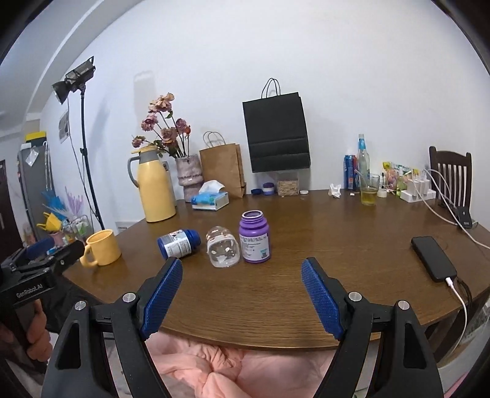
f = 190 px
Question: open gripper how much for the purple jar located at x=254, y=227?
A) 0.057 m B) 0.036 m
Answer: A)

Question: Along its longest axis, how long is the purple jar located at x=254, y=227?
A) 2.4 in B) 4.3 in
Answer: B)

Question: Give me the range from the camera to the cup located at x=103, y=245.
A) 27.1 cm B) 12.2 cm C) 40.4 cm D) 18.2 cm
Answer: C)

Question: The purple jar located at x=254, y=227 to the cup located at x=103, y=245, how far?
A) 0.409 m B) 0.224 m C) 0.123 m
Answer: A)

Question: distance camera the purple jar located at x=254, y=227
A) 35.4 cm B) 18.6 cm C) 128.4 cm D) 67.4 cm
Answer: A)

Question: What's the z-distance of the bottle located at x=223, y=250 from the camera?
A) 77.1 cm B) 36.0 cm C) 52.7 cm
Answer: B)

